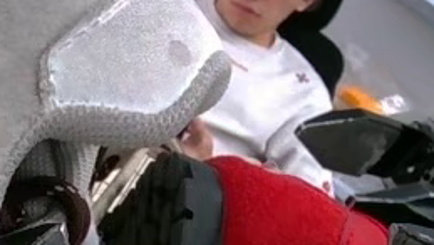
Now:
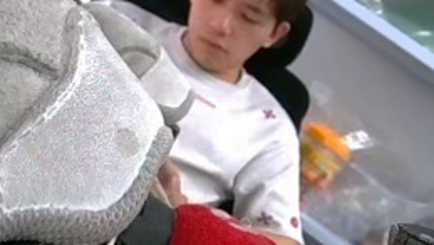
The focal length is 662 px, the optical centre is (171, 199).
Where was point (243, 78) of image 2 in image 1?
[276, 42]
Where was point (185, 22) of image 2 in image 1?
out of view
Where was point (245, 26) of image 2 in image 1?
out of view
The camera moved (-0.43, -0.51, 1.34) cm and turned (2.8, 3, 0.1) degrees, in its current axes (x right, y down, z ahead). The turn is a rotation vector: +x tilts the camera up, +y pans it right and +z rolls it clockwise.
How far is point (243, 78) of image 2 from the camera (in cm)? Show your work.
Same point in image 1: (276, 42)
Lens distortion: small
Without the rotation = (276, 42) rotated by (-2.8, -3, -0.1) degrees = (240, 77)
Parallax in x = 240 − 243 = -3 px, too small to triangulate
Depth by eye ≈ 128.0 cm
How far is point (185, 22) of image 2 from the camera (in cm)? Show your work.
Same point in image 1: out of view, so can't triangulate
Depth by eye ≈ 131.3 cm
